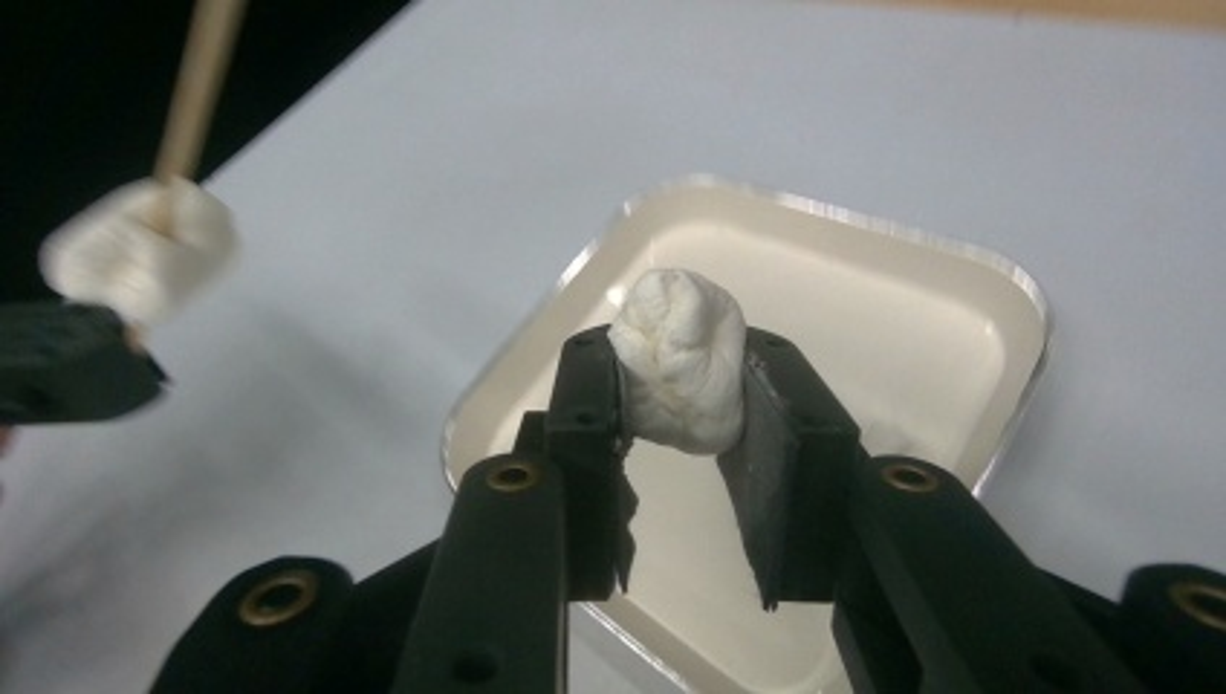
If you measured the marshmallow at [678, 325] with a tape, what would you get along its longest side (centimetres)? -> 3.0 centimetres.
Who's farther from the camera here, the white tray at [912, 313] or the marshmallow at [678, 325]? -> The white tray.
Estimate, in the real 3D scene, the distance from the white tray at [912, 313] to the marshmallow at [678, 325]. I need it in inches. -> 5.4 inches.
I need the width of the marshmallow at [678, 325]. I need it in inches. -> 0.8 inches.
